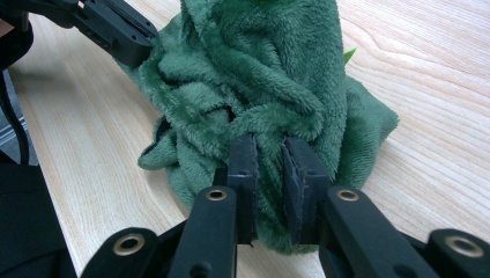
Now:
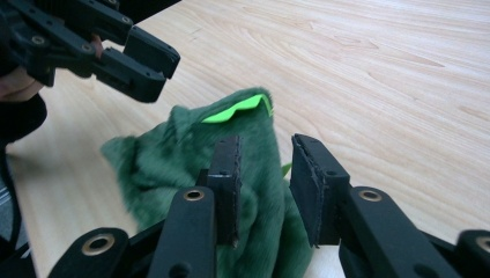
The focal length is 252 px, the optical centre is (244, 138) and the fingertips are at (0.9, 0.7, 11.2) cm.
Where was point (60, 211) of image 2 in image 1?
[73, 132]
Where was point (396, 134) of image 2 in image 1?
[476, 43]
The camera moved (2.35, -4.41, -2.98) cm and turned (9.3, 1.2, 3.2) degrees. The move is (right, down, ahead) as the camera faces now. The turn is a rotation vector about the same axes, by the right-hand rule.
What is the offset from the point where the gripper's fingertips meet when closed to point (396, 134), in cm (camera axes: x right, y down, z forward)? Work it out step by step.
Same point in image 1: (476, 43)
Lens distortion: small
Without the rotation = (476, 43) rotated by (-9.3, -1.2, -3.2) degrees = (451, 77)
Shift in y = 77 − 134 = -57 px
Pixels from centre = 77 − 138 = -61 px
Depth = (focal length × move down − pixels from centre × move ahead) ÷ shift = (252 × (-4.41) − (-61) × (-2.98)) ÷ (-57) = (-1111.32 − 181.78) ÷ (-57) = -1293.1 ÷ (-57) = 22.7 cm
Right of the camera ≈ 13.9 cm
Down from the camera ≈ -0.3 cm
From the fingertips = (right, down, depth) − fingertips = (13.9, -0.3, 22.7) − (0.9, 0.7, 11.2) = (13.0, -1.0, 11.5) cm
Between the fingers? no
